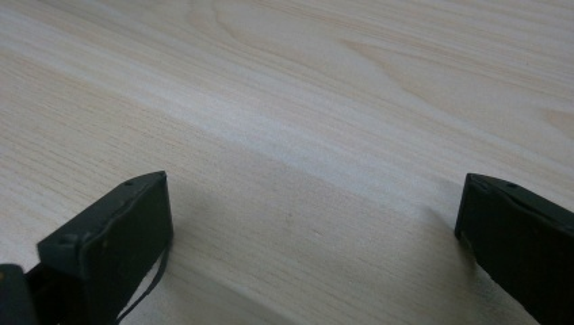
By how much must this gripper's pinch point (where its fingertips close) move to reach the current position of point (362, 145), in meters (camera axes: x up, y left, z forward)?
(0.013, -0.020, 0.001)

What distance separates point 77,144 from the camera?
0.373ft

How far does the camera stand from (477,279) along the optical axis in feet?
0.30

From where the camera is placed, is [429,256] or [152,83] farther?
[152,83]

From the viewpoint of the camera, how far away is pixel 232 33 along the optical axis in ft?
0.46

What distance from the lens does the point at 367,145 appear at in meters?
0.11

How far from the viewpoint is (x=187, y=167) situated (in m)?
0.11

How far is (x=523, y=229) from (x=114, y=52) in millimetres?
164

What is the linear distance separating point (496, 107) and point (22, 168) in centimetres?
18.7

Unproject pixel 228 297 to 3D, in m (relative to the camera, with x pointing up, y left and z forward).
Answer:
(-0.041, 0.018, 0.089)

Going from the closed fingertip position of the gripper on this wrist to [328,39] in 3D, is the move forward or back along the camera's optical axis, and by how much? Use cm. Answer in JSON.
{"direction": "forward", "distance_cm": 2.7}

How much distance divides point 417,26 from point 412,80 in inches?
1.42

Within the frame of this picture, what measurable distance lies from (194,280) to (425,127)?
0.332ft

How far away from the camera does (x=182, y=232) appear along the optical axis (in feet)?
0.32

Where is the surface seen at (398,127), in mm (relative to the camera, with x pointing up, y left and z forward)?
(14, -44, 116)

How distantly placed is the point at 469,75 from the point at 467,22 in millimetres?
36

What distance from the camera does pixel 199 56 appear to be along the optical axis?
13.4cm

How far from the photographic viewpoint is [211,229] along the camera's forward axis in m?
0.10

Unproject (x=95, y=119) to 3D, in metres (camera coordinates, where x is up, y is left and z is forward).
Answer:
(0.017, 0.078, 0.119)

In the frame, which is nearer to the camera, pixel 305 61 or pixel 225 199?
pixel 225 199

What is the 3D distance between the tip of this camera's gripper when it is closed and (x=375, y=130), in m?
0.03

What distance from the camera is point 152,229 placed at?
2.79 inches

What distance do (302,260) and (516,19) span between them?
0.16 metres

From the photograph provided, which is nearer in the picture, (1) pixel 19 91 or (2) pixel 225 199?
(2) pixel 225 199

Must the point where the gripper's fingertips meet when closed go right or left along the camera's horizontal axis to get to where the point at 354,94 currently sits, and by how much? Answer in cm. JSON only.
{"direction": "right", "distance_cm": 2.0}
